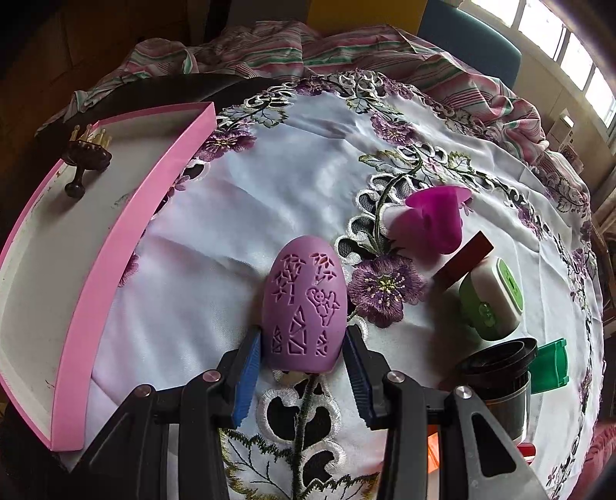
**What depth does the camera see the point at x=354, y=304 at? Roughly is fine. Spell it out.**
Five inches

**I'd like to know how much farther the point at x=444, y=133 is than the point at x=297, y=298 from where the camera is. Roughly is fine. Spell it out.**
Six inches

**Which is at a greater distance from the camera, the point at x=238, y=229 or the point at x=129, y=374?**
The point at x=238, y=229

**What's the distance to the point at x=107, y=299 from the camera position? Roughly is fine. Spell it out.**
Four inches

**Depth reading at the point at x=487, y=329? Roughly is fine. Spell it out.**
Four inches

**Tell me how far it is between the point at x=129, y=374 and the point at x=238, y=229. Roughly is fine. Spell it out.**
Five inches

